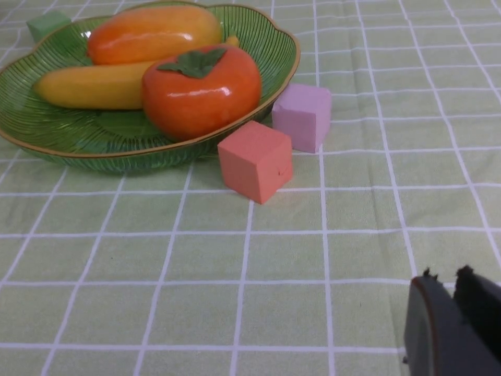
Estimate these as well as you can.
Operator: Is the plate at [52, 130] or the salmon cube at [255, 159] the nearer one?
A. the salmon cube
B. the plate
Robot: A
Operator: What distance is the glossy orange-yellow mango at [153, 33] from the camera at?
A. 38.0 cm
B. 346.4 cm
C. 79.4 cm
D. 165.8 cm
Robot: A
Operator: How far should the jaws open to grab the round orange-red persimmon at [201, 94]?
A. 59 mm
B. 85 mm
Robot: B
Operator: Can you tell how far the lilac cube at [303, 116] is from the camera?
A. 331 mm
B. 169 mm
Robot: A
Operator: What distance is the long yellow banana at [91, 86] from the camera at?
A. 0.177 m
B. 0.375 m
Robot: B
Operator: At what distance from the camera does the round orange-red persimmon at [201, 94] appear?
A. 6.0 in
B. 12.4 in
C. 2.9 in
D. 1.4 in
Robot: B
